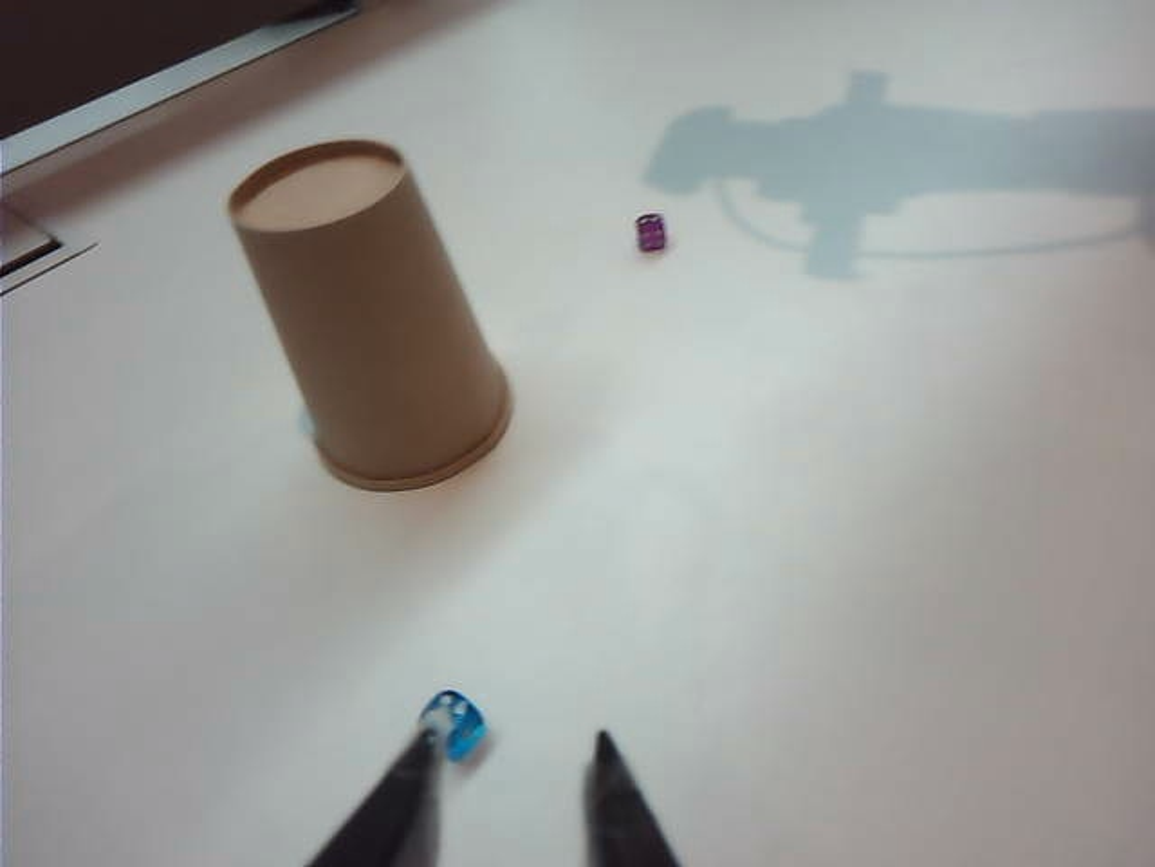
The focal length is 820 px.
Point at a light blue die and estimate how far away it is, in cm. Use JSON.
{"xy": [453, 725], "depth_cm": 20.0}
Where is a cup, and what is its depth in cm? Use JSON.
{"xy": [370, 324], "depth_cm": 23.6}
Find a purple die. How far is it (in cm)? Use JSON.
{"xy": [652, 233], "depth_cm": 34.9}
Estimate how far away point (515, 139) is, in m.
0.45
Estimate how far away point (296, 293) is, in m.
0.23
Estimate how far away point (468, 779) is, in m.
0.20
